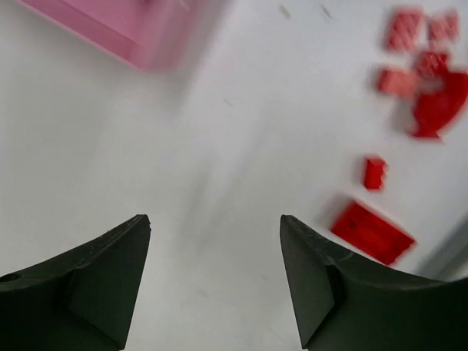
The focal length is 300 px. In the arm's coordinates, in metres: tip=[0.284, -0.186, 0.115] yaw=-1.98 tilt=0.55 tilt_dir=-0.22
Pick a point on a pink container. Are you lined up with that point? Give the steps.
Pink container: at (146, 32)
Where the gripper would land: (231, 165)
Offset right in the picture: about -0.059 m
Offset up in the picture: about 0.098 m
Picture right, in the arm's axes = (cos(yaw), sin(yaw)) = (cos(-1.98), sin(-1.98)) = (-0.398, -0.917)
Picture up, in the arm's axes = (-sin(yaw), cos(yaw)) = (0.917, -0.398)
Move = offset right * picture right + offset up * picture up = -0.059 * (-0.398, -0.917) + 0.098 * (0.917, -0.398) = (0.113, 0.015) m
Target = tip + move = (0.284, -0.186) + (0.113, 0.015) = (0.397, -0.171) m
Length of the move = sqrt(0.113^2 + 0.015^2) = 0.114 m
Lined up (within 0.02 m)? 0.114 >= 0.02, so no
